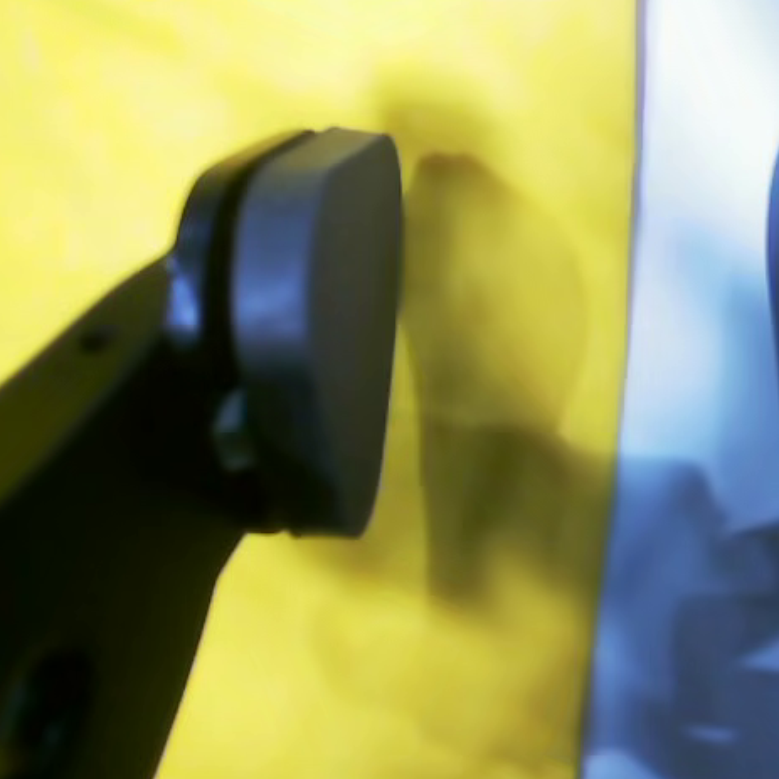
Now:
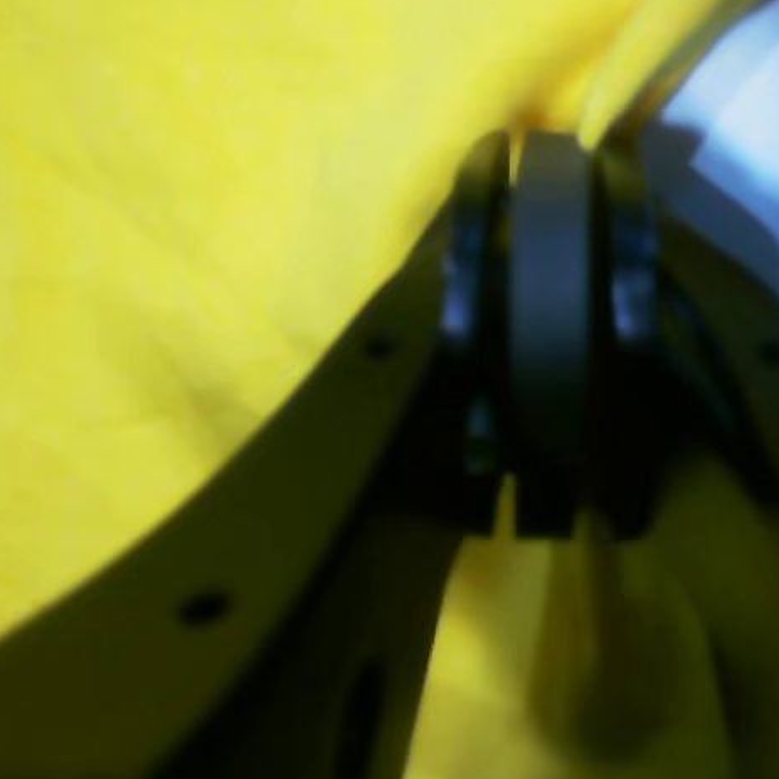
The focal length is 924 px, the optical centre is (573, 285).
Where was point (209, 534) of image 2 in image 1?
on the gripper
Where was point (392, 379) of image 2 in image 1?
on the gripper
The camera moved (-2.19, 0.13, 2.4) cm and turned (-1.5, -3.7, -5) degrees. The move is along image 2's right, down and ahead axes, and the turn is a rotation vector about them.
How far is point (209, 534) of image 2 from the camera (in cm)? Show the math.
In image 1: it moves with the camera, so can't triangulate
Depth ~ 6.3 cm
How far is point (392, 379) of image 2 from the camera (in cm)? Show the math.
In image 1: it moves with the camera, so can't triangulate
Depth ~ 7.9 cm
